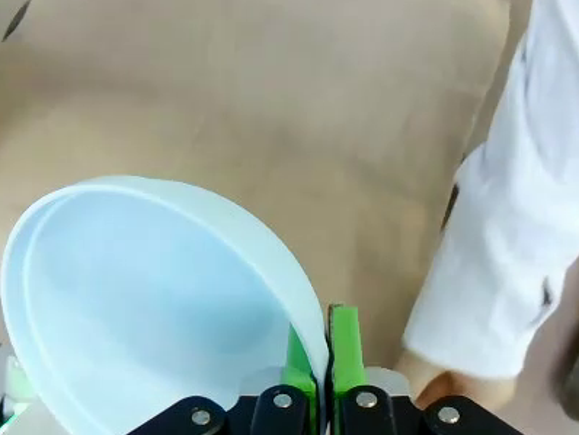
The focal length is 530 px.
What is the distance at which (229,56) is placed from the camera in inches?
16.64

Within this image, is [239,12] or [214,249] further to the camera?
[239,12]

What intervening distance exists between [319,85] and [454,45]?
0.368ft

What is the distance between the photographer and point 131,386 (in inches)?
6.93

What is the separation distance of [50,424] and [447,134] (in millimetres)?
589

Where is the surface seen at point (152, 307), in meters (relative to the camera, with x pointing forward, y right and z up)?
(0.171, -0.046, -0.030)

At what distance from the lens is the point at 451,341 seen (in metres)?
0.28

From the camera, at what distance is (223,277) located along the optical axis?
158mm

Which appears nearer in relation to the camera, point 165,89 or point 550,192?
point 550,192

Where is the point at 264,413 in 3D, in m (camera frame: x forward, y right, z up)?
(0.103, -0.005, -0.040)

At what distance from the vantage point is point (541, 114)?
0.23 meters

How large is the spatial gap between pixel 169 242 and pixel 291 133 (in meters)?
0.28

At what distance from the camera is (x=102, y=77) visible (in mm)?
434

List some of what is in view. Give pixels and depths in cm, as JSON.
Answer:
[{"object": "blue bowl", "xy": [153, 297], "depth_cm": 16.9}]

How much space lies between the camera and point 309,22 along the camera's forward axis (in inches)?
15.96

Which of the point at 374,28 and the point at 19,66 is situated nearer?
the point at 374,28

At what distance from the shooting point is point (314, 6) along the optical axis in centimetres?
40.1

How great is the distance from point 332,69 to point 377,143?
0.228 feet
